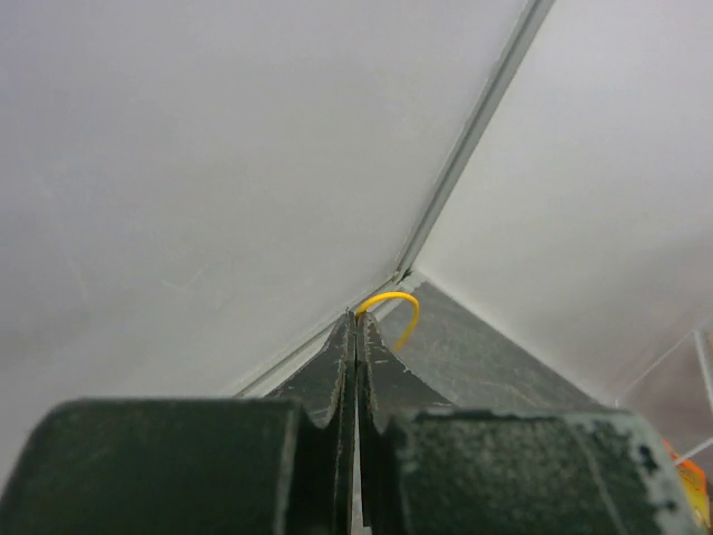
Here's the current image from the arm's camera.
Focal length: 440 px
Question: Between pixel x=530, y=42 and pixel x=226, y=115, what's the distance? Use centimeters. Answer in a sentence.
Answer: The Euclidean distance from pixel x=530, y=42 to pixel x=226, y=115 measures 56.6 cm.

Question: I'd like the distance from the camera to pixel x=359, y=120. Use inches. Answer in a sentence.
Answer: Seen from the camera, pixel x=359, y=120 lies at a depth of 18.2 in.

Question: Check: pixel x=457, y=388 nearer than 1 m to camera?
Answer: yes

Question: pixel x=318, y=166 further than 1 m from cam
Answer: no

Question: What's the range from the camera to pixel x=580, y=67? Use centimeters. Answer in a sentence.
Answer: The estimated depth of pixel x=580, y=67 from the camera is 65.4 cm.

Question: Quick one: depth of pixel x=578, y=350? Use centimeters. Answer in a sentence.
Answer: The camera sees pixel x=578, y=350 at a depth of 80.0 cm.

